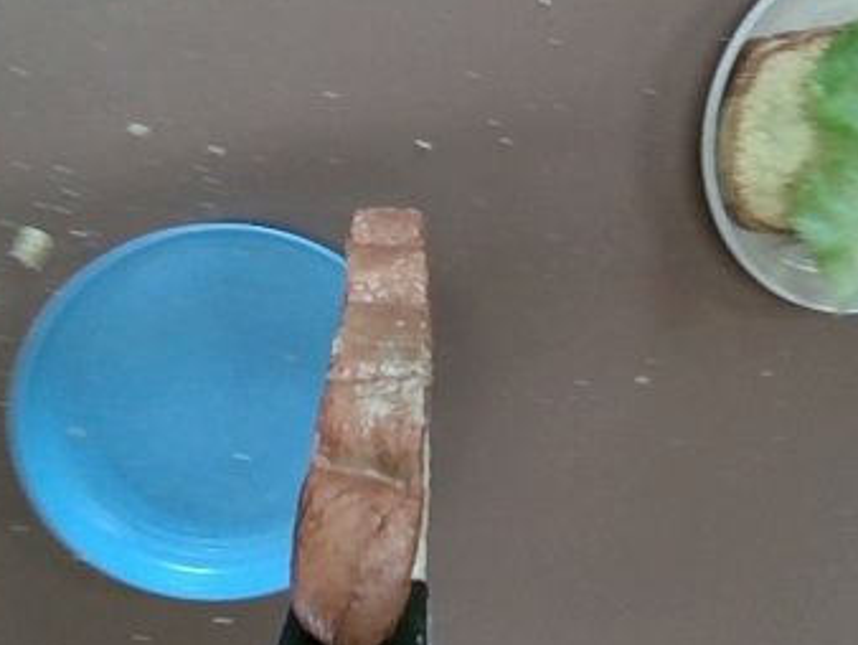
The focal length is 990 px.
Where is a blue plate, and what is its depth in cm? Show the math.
Location: (171, 369)
Edges: (129, 582), (200, 223)
Span in pixels = √((200 − 129)² + (582 − 223)²) = 366 px
True span ≈ 18.7 cm
Distance = focal length × true span / span in pixels = 990 × 18.7 / 366 = 50.6 cm
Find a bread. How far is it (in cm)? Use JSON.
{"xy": [770, 140], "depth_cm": 50.1}
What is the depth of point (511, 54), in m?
0.486
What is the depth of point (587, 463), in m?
0.551
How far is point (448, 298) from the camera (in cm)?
51.1
